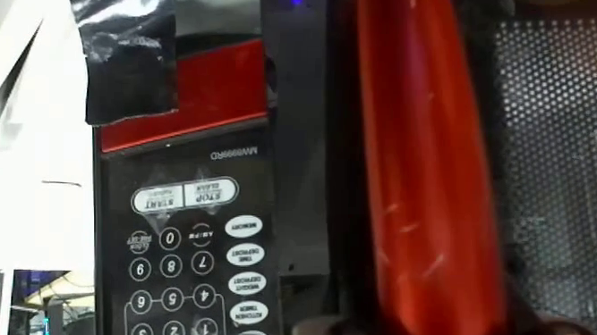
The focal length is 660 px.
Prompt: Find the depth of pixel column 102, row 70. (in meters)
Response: about 0.324 meters

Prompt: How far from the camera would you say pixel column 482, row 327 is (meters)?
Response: about 0.139 meters

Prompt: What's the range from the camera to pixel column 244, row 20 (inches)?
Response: about 13.3 inches

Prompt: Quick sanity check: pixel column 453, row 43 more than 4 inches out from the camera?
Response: yes

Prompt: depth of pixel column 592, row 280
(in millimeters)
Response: about 195 millimeters

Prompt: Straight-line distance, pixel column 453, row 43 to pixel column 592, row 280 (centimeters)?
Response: about 8.8 centimeters

